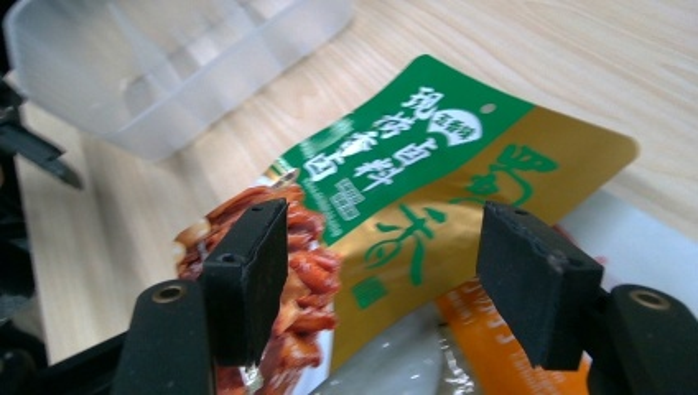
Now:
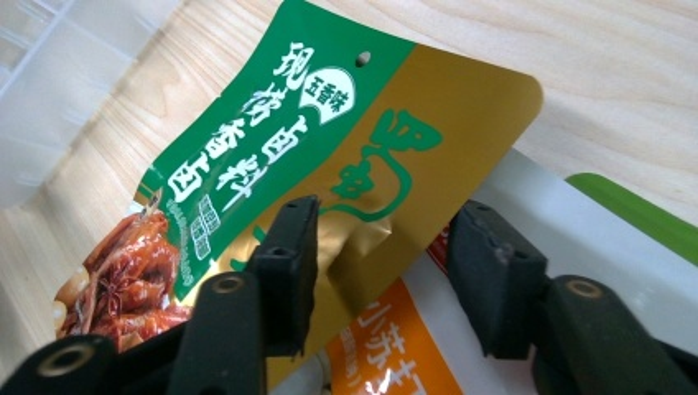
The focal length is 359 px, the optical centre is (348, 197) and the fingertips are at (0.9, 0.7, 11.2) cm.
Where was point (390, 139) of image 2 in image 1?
[514, 162]
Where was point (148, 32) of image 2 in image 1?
[299, 55]
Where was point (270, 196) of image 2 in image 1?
[409, 186]
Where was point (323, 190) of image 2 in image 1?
[457, 187]
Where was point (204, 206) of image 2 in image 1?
[345, 186]
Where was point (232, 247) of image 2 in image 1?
[379, 214]
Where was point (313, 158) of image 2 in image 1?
[445, 167]
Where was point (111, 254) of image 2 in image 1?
[238, 212]
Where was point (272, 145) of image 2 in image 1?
[404, 154]
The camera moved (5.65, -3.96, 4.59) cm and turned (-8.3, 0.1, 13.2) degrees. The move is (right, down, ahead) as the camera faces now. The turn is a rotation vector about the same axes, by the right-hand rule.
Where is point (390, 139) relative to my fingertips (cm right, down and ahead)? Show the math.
Same point in image 1: (514, 162)
Lens distortion: small
Corrected for the turn = (514, 162) rotated by (8.3, -0.1, -13.2) degrees = (500, 70)
Parallax in x = 500 − 390 = 110 px
Pixels from centre = 500 − 348 = 152 px
Depth = (focal length × move right − pixels from centre × move ahead) ÷ parallax = (359 × 5.65 − 152 × 4.59) ÷ 110 = (2028.35 − 697.68) ÷ 110 = 1330.67 ÷ 110 = 12.1 cm
Right of the camera = (x − centre x) × depth ÷ focal length = (390 − 348) × 12.1 ÷ 359 = 1.4 cm
Down from the camera = (y − centre y) × depth ÷ focal length = (139 − 197) × 12.1 ÷ 359 = -2.0 cm
From the fingertips = (right, down, depth) − fingertips = (1.4, -2.0, 12.1) − (0.9, 0.7, 11.2) = (0.5, -2.7, 0.9) cm
Between the fingers? no
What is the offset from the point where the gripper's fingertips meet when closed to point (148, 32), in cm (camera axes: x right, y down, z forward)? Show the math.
Same point in image 1: (299, 55)
Lens distortion: small
Corrected for the turn = (299, 55) rotated by (8.3, -0.1, -13.2) degrees = (255, 8)
Parallax in x = 255 − 148 = 107 px
Pixels from centre = 255 − 348 = -93 px
Depth = (focal length × move right − pixels from centre × move ahead) ÷ parallax = (359 × 5.65 − (-93) × 4.59) ÷ 107 = (2028.35 − (-426.87)) ÷ 107 = 2455.22 ÷ 107 = 22.9 cm
Right of the camera ≈ -12.8 cm
Down from the camera ≈ -10.7 cm
From the fingertips = (right, down, depth) − fingertips = (-12.8, -10.7, 22.9) − (0.9, 0.7, 11.2) = (-13.7, -11.4, 11.7) cm
Between the fingers? no
